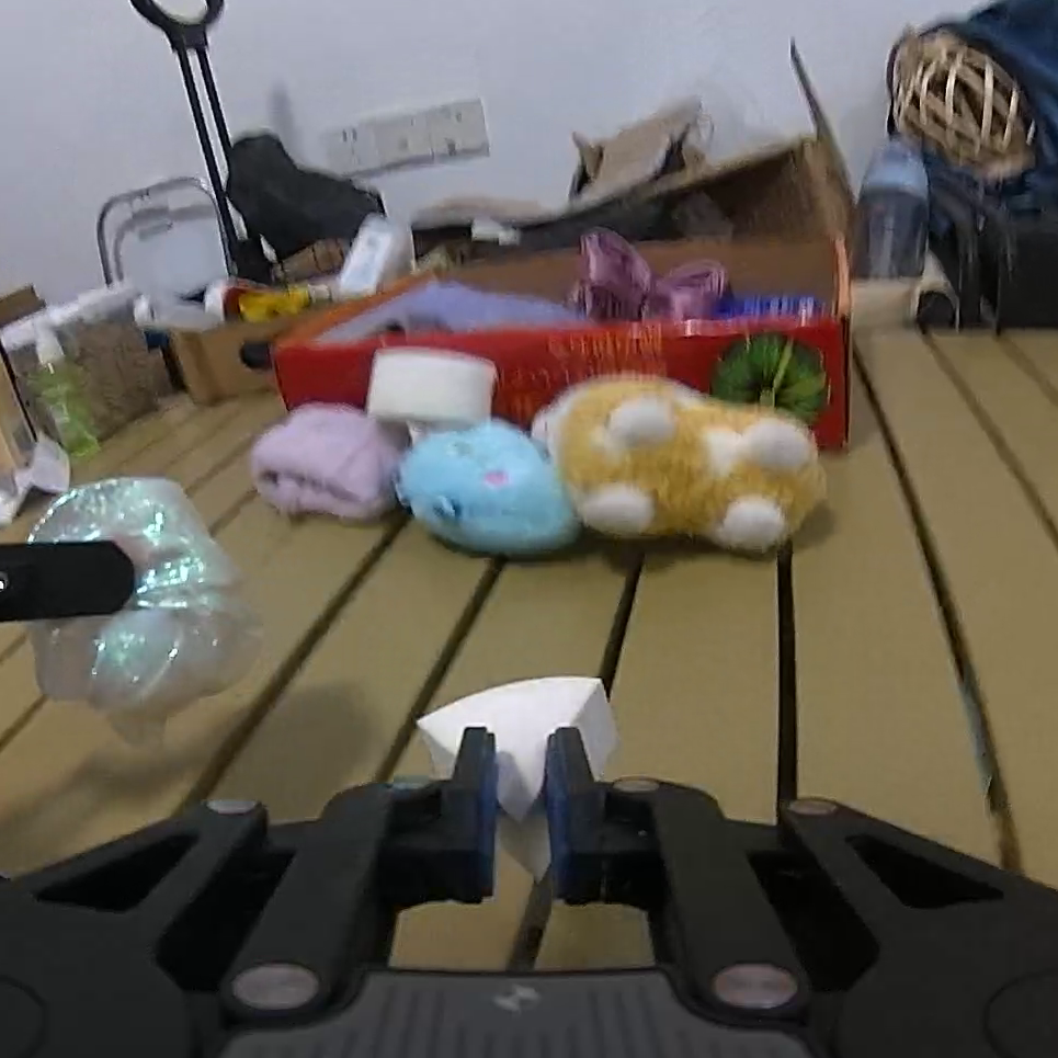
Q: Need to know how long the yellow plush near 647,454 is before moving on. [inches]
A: 4.4 in
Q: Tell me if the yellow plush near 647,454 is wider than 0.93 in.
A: yes
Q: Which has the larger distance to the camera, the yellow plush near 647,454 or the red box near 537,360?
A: the red box
